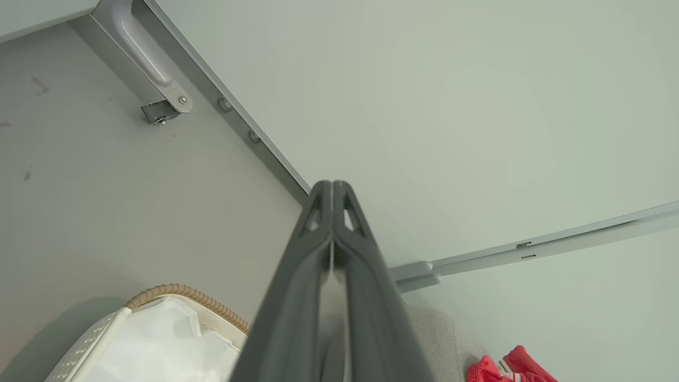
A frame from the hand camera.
Which is the more distant of the surface at (86,311) and the surface at (428,201)?
1) the surface at (428,201) 2) the surface at (86,311)

1

Work out how far the surface at (365,31) is from the camera's viewpoint.
1) 53.2 cm 2) 99.3 cm

1

Quick one: depth of the surface at (128,241)?
1) 46.4 cm 2) 89.1 cm

1

At what distance from the camera does the surface at (49,200) appear?
1) 85.0 cm 2) 39.1 cm 3) 185.0 cm 4) 18.0 cm

2

quick check: the surface at (225,14) or the surface at (272,90) closer to cam?
1) the surface at (225,14) 2) the surface at (272,90)

1

